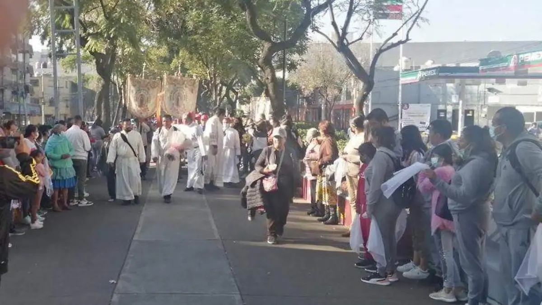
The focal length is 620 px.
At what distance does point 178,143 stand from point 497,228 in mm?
8616

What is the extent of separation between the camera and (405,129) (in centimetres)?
737

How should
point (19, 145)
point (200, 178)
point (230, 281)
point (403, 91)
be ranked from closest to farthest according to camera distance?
point (230, 281) < point (19, 145) < point (200, 178) < point (403, 91)

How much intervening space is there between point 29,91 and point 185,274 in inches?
2413

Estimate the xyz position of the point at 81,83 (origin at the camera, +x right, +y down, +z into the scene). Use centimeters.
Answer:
(-662, -241, 2169)

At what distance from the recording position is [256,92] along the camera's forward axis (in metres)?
47.3

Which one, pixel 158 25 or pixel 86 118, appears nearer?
pixel 158 25

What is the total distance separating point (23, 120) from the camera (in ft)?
170

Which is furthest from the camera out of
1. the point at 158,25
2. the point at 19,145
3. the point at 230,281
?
the point at 158,25

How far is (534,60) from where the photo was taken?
21734mm

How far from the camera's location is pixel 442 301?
6.36 metres

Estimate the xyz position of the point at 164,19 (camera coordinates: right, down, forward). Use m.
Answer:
(-4.40, -5.49, 25.69)

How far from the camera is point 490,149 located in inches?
230

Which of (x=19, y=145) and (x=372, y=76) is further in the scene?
(x=372, y=76)

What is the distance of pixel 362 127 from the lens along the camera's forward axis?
28.7 feet

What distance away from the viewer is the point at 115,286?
21.5 ft

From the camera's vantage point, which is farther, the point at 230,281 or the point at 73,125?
the point at 73,125

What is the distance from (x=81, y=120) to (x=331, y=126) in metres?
6.12

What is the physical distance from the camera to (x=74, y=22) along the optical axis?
61.9 feet

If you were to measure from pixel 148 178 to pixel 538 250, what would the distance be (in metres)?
13.7

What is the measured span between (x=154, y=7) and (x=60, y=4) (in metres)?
3.76

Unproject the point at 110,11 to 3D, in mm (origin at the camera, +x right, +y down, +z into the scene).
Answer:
(-5096, -4472, 19703)

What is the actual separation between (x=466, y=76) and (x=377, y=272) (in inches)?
808
